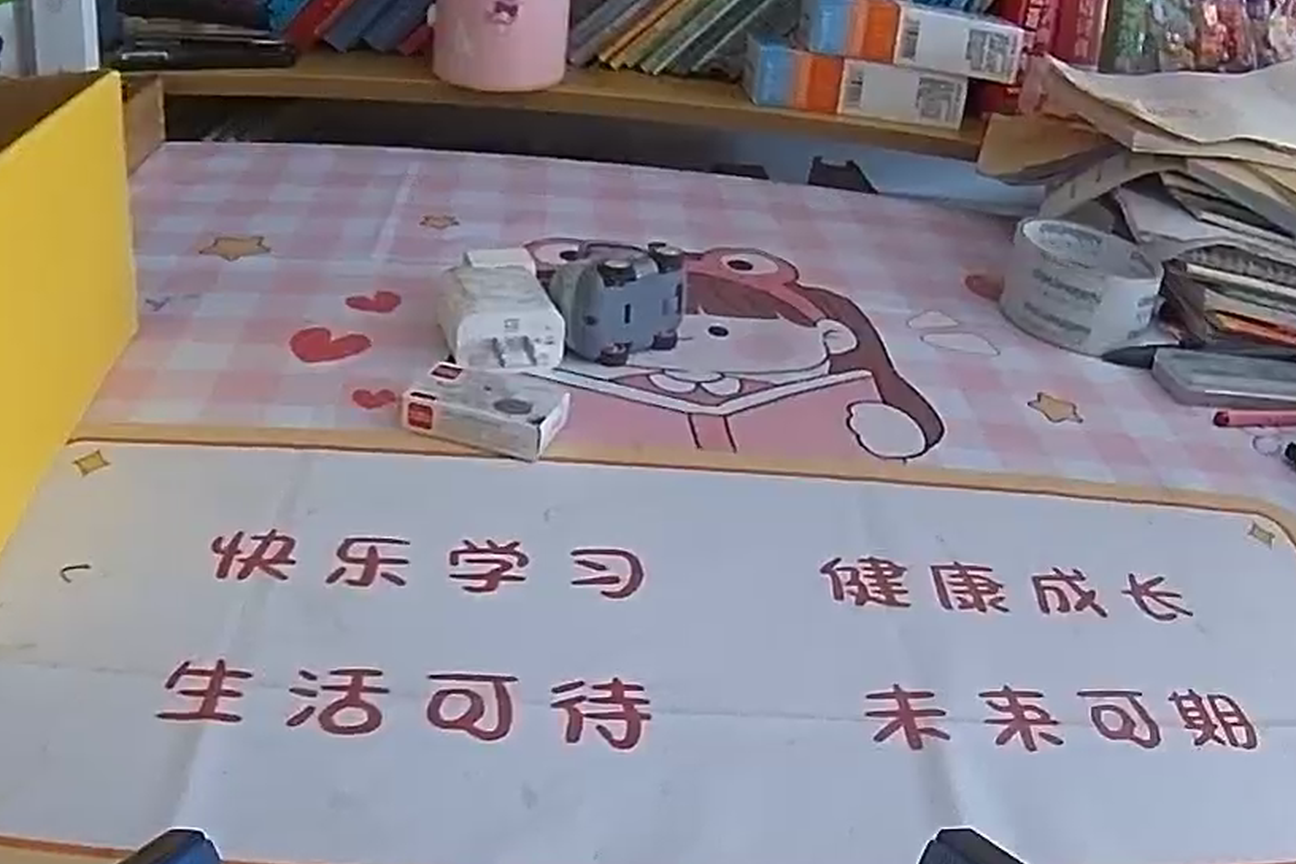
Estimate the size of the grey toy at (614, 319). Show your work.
Actual size ≈ 5.0 cm
Edges: (614, 243), (614, 362)
Size in the image = 362 - 243 = 119 px
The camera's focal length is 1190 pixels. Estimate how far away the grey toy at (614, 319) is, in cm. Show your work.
Depth = focal length · actual size / size in the image = 1190 · 5.0 / 119 = 50.0 cm
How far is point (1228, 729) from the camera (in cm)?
33.5
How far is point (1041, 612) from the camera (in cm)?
37.7
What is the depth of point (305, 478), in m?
0.406
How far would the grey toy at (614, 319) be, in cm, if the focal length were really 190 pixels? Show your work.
Depth = focal length · actual size / size in the image = 190 · 5.0 / 119 = 8.0 cm
